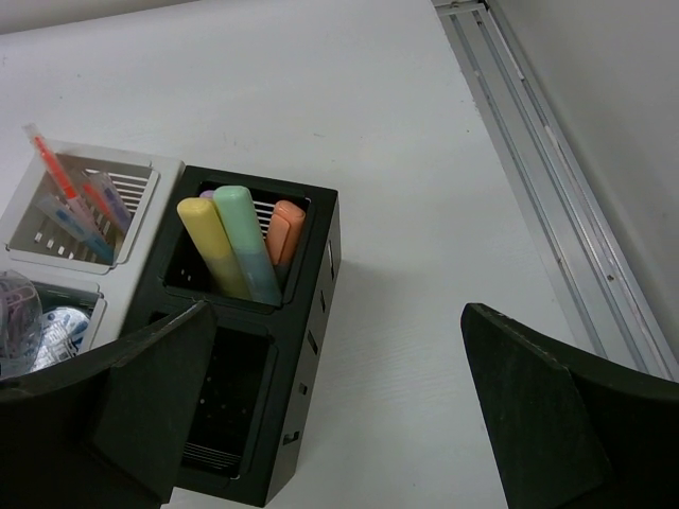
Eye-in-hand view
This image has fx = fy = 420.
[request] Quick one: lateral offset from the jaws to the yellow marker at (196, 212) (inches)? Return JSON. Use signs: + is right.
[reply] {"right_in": -3.3}
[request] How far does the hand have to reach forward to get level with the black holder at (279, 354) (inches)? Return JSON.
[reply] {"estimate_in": 1.1}
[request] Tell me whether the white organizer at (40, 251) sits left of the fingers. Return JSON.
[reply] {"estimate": true}
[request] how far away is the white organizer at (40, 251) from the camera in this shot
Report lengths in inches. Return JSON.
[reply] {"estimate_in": 11.3}
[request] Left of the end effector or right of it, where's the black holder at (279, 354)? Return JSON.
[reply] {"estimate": "left"}
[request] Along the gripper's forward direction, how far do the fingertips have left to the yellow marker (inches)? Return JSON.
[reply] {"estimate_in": 3.9}
